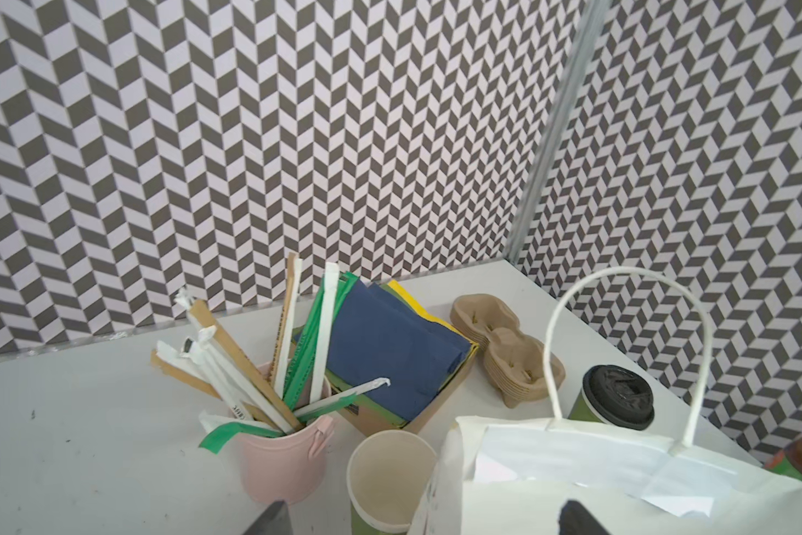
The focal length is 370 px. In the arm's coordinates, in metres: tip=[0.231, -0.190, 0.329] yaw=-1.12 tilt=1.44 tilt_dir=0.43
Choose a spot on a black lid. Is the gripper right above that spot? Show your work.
Black lid: at (615, 399)
Spot straight below the gripper: below the image
Gap right in the image ≈ 0.290 m
Gap up in the image ≈ 0.260 m
Image right, in the arm's axes = (cos(yaw), sin(yaw)) = (cos(-1.12), sin(-1.12)) = (0.436, -0.900)
Image up, in the arm's axes = (-sin(yaw), cos(yaw)) = (0.900, 0.436)
Move = gap right × image right + gap up × image up = 0.290 × (0.436, -0.900) + 0.260 × (0.900, 0.436) = (0.360, -0.148) m
Target = tip + move = (0.231, -0.190) + (0.360, -0.148) = (0.591, -0.338) m
Length of the move = √(0.360² + (-0.148)²) = 0.389 m
Lined up (within 0.02 m)? 0.389 ≥ 0.02, so no
